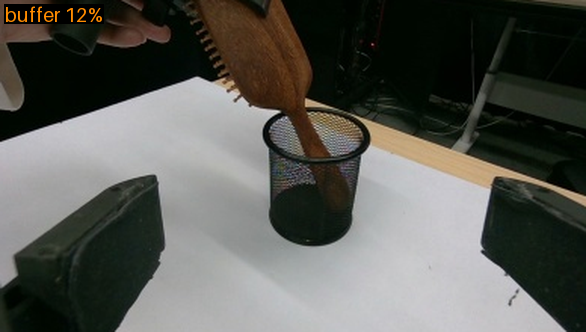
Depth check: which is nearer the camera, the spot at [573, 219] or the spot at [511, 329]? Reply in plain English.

It looks like the spot at [573, 219] is nearer.

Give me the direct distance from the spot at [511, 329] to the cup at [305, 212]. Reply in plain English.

Looks like 17.5 cm.

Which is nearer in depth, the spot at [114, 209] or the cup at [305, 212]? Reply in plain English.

I'd say the spot at [114, 209].

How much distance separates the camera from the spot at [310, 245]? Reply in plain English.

The depth is 29.9 cm.

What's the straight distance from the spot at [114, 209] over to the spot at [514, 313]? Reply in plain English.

Best guess: 29.7 cm.

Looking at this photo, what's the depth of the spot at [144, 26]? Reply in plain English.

That's 27.2 cm.

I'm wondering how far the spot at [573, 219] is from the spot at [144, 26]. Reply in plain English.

About 30.2 cm.

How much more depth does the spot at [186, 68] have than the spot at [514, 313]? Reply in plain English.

56.3 cm more distance.

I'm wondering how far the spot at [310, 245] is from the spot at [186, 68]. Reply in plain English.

About 66.6 cm, straight-line.

